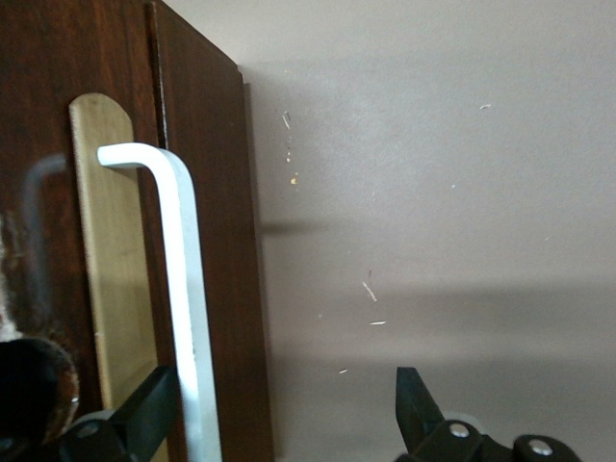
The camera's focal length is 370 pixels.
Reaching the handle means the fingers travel 2 inches left, 3 inches up and 1 inch back.
